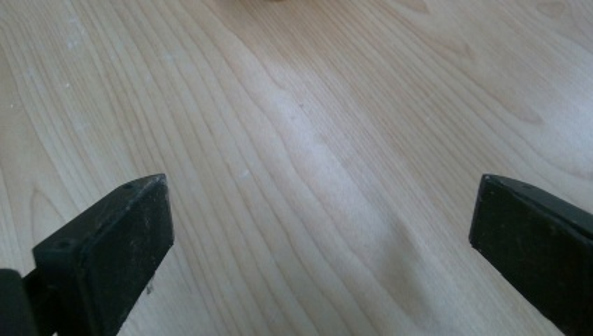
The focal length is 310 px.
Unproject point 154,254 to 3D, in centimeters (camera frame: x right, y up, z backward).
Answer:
(-3.8, -2.3, -8.1)

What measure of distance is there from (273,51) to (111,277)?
0.443 feet

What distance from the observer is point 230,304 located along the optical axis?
4.96 inches

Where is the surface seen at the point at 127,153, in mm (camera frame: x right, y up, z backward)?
(-82, 7, -148)

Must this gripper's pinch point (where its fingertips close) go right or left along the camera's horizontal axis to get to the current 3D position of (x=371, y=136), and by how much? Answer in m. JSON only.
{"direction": "right", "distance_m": 0.028}

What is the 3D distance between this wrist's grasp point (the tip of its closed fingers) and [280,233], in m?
0.04

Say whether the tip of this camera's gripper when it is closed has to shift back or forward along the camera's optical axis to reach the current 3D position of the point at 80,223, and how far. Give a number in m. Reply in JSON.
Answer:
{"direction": "back", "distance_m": 0.049}

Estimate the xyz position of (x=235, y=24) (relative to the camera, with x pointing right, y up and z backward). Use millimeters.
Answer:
(-34, 80, -170)

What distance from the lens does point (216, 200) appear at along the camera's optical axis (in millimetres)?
140

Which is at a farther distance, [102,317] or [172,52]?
[172,52]

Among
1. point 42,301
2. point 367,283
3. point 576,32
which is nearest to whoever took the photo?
point 42,301

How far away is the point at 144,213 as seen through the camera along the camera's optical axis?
7.7cm

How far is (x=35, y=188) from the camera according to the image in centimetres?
14.5

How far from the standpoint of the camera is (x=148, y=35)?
0.557 feet

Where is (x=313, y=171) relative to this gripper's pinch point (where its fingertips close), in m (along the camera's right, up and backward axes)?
(0.000, 0.005, -0.030)

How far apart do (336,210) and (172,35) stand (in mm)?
132

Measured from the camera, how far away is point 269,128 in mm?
150

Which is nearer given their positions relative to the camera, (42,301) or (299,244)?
(42,301)

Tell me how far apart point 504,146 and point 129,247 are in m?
0.16

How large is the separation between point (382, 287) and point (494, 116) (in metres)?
0.10

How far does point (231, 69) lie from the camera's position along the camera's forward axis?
0.16 m

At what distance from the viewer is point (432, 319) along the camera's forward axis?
0.12 metres

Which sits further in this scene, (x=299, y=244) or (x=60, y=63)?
(x=60, y=63)

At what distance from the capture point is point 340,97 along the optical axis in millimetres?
154

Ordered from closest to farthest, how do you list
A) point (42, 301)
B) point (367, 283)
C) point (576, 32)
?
point (42, 301), point (367, 283), point (576, 32)

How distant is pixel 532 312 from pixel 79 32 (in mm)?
262

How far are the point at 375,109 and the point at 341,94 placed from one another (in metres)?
0.02
